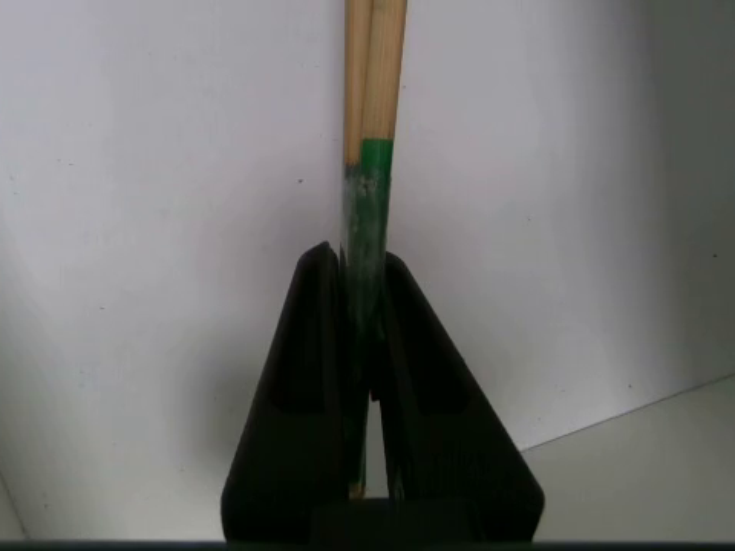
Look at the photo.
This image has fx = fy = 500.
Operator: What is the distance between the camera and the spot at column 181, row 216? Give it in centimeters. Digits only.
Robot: 16.2
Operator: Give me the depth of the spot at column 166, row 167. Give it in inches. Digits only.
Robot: 6.3
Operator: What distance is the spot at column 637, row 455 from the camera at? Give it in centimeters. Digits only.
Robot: 19.1
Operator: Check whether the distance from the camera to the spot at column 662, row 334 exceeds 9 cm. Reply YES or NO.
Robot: YES
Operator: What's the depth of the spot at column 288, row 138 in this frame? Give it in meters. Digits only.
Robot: 0.167
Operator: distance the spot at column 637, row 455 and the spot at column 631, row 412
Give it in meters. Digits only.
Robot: 0.029
